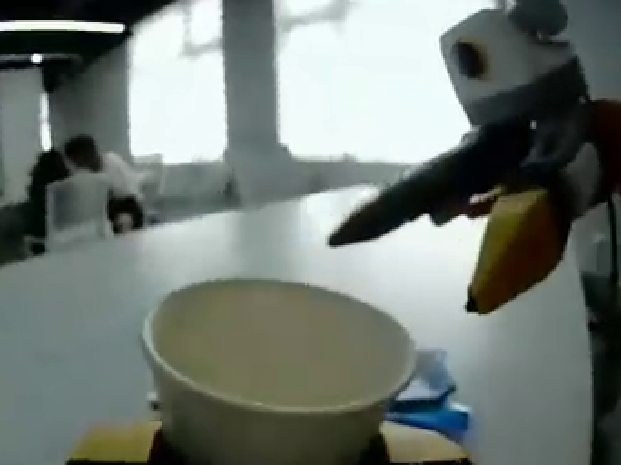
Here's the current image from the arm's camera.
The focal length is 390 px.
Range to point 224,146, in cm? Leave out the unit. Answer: 338.0
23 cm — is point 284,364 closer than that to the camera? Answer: Yes
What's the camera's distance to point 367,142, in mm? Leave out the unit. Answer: 2599
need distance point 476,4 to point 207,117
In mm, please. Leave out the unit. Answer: 2520
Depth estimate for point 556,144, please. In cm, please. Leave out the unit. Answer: 15.5
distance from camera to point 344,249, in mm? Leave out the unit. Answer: 882
